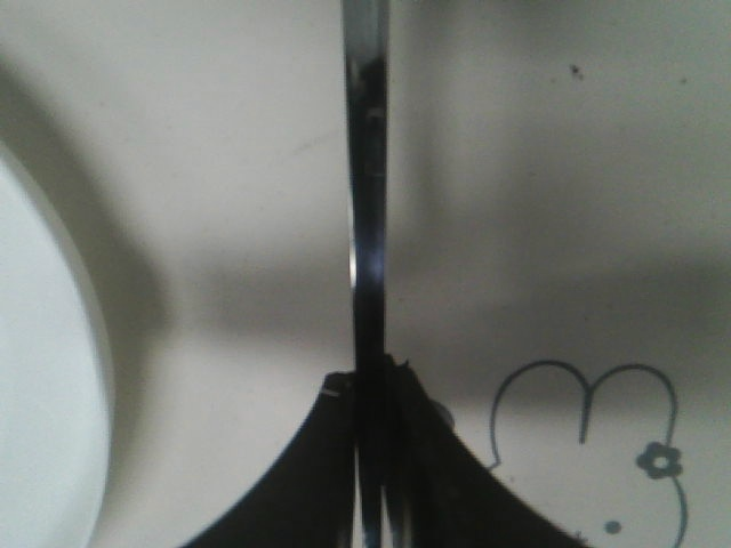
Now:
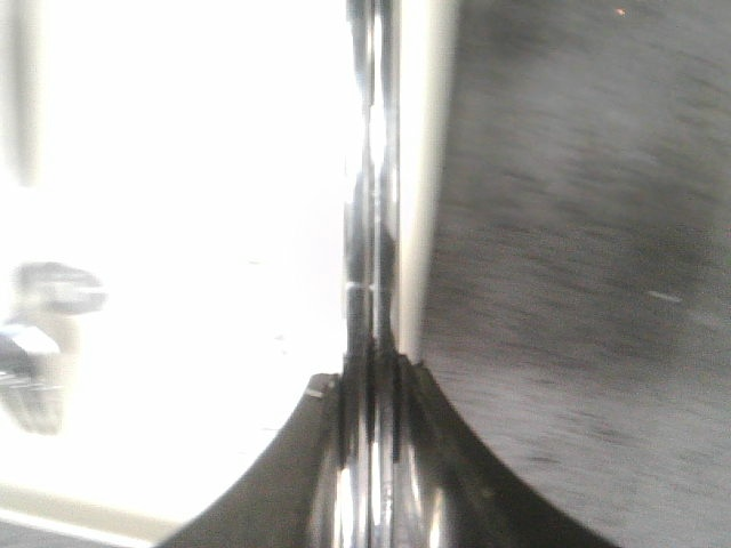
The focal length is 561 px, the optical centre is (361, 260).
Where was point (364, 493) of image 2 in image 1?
moved
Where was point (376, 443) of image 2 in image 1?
moved
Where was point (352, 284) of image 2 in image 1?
moved
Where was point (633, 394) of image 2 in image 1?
out of view
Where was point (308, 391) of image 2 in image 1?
on the gripper
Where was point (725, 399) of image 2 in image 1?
out of view
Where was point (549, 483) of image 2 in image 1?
out of view
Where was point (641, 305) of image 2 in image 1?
out of view
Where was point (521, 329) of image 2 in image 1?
out of view
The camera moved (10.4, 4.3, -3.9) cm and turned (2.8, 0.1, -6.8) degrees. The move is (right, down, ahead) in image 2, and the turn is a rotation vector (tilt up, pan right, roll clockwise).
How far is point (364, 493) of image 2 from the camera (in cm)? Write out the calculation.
Match in image 1: it moved, so can't triangulate
Depth by eye ≈ 11.4 cm
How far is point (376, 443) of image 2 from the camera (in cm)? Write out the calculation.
Match in image 1: it moved, so can't triangulate
Depth by eye ≈ 11.7 cm
